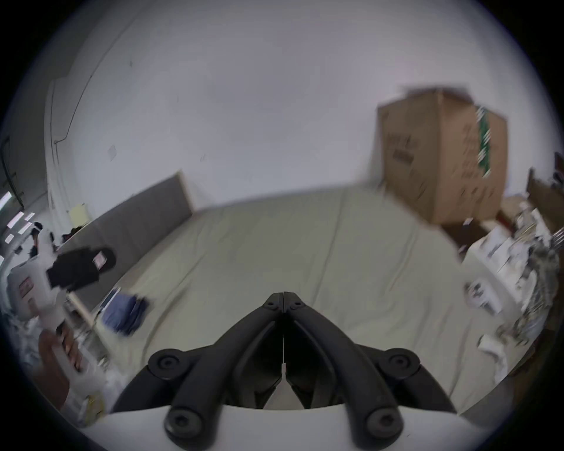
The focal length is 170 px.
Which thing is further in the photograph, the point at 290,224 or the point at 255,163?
the point at 255,163

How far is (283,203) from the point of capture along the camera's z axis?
110.2 centimetres

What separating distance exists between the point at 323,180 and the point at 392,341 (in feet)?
3.25

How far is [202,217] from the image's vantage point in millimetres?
1230

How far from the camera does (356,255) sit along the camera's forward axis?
50.9cm

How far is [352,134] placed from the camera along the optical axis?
0.89 m

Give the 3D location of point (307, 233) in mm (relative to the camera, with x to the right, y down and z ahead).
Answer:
(107, 33, 703)

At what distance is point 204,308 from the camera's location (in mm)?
428

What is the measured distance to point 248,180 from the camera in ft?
3.79

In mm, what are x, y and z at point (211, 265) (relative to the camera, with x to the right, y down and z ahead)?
(-288, 162, 625)

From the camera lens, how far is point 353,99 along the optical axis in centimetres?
76.9

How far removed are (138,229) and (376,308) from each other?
1.22 metres

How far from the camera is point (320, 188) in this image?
3.592 feet

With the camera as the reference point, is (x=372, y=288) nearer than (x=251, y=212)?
Yes

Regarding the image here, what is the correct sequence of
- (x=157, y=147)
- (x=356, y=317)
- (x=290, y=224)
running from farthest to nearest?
(x=157, y=147), (x=290, y=224), (x=356, y=317)

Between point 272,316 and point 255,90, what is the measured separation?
1.20 metres

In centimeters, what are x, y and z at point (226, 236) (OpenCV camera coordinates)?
(-29.1, 5.5, 83.5)

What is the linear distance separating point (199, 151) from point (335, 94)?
1.04 meters

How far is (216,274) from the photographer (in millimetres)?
567

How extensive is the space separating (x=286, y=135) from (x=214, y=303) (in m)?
0.99

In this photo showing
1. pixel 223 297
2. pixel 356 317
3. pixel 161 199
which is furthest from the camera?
pixel 161 199

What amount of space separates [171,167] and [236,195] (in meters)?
0.68

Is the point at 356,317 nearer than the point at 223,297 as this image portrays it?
Yes
